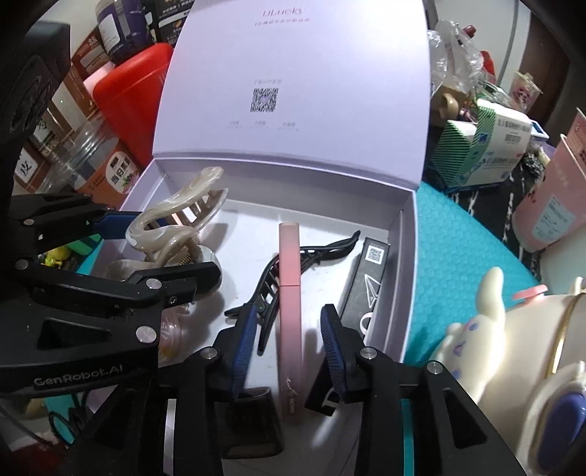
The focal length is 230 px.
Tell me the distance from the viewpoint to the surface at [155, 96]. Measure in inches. 5.9 inches.
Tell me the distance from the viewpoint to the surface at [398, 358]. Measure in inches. 3.6 inches.
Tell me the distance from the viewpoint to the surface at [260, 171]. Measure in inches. 6.2 inches.
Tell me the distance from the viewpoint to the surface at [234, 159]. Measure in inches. 6.0 inches.
